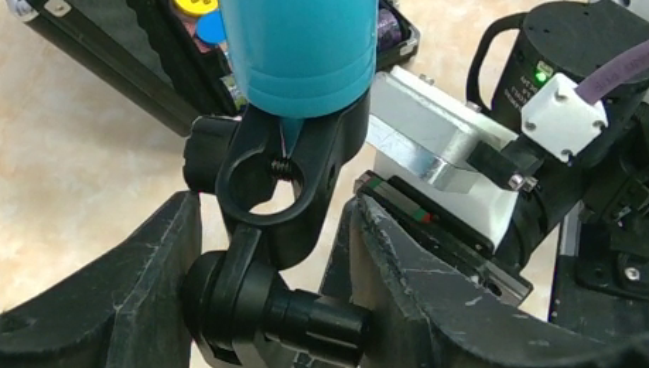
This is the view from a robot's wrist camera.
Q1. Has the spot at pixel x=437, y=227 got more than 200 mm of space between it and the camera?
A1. Yes

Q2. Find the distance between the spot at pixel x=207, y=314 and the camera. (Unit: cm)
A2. 11.4

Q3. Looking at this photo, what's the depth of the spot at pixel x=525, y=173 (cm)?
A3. 19.9

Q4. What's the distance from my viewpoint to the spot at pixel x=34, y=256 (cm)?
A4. 49.4

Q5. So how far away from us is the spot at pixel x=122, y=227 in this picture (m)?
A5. 0.509

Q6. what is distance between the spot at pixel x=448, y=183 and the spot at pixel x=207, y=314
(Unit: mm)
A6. 117

